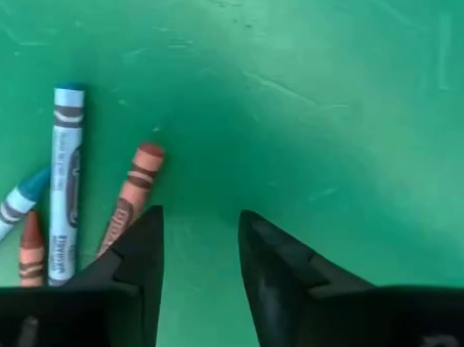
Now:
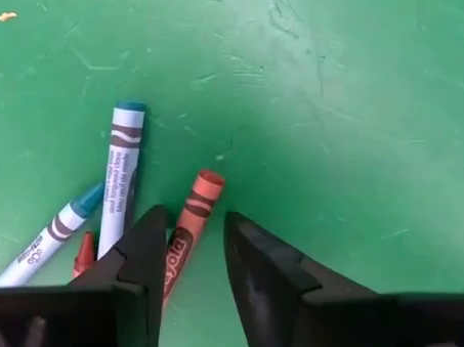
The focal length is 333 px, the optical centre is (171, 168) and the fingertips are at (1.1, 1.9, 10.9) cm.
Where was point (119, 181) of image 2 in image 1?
[57, 160]
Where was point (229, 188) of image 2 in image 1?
[169, 159]
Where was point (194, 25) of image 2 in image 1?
out of view
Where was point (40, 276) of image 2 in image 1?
out of view
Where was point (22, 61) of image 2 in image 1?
out of view
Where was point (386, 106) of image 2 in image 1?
[308, 73]
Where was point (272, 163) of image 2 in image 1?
[207, 133]
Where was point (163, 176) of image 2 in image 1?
[103, 151]
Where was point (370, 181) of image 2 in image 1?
[298, 145]
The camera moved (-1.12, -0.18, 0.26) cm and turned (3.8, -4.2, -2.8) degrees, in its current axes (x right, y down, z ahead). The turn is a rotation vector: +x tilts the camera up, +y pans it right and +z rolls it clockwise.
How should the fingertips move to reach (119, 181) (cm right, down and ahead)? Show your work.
Same point in image 1: (57, 160)
Lens distortion: small
Without the rotation = (57, 160) rotated by (-3.8, 4.2, 2.8) degrees = (84, 177)
Shift in x = 84 − 119 = -35 px
Pixels from centre = 84 − 171 = -87 px
Depth = (focal length × move right − pixels from centre × move ahead) / shift = (333 × (-1.12) − (-87) × 0.26) / (-35) = (-372.96 − (-22.62)) / (-35) = -350.34 / (-35) = 10.0 cm
Right of the camera = (x − centre x) × depth / focal length = (119 − 171) × 10.0 / 333 = -1.6 cm
Down from the camera = (y − centre y) × depth / focal length = (181 − 168) × 10.0 / 333 = 0.4 cm
Offset = (right, down, depth) − fingertips = (-1.6, 0.4, 10.0) − (1.1, 1.9, 10.9) = (-2.7, -1.5, -0.9) cm
Between the fingers? maybe
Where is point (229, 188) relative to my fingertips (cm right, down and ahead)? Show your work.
Same point in image 1: (169, 159)
Lens distortion: small
Without the rotation = (169, 159) rotated by (-3.8, 4.2, 2.8) degrees = (193, 182)
Shift in x = 193 − 229 = -36 px
Pixels from centre = 193 − 171 = 22 px
Depth = (focal length × move right − pixels from centre × move ahead) / shift = (333 × (-1.12) − 22 × 0.26) / (-36) = (-372.96 − 5.72) / (-36) = -378.68 / (-36) = 10.5 cm
Right of the camera = (x − centre x) × depth / focal length = (229 − 171) × 10.5 / 333 = 1.8 cm
Down from the camera = (y − centre y) × depth / focal length = (188 − 168) × 10.5 / 333 = 0.6 cm
Offset = (right, down, depth) − fingertips = (1.8, 0.6, 10.5) − (1.1, 1.9, 10.9) = (0.7, -1.3, -0.4) cm
Between the fingers? maybe
